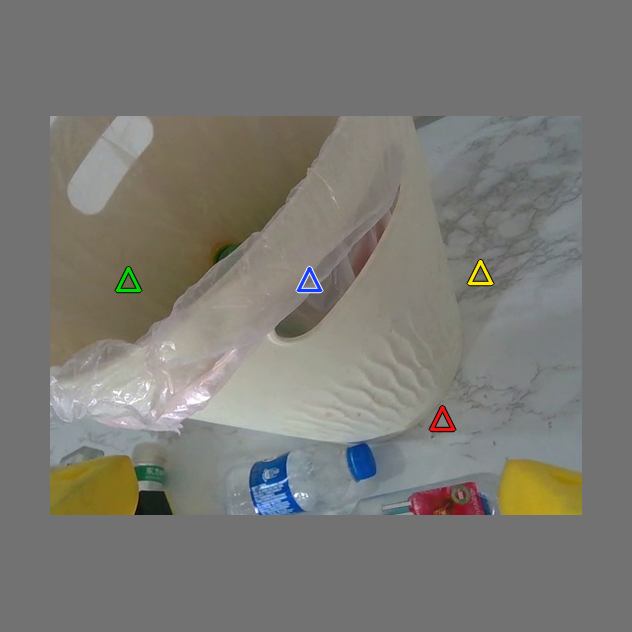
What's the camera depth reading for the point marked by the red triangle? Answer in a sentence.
It's 35.6 centimetres away.
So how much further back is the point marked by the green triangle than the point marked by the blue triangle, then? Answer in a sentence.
It's 18.5 centimetres deeper.
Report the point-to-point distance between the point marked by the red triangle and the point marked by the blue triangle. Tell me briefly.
approx 27.7 centimetres
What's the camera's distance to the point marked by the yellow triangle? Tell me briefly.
39.7 centimetres or so.
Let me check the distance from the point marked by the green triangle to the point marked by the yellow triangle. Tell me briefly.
Somewhere around 33.2 centimetres.
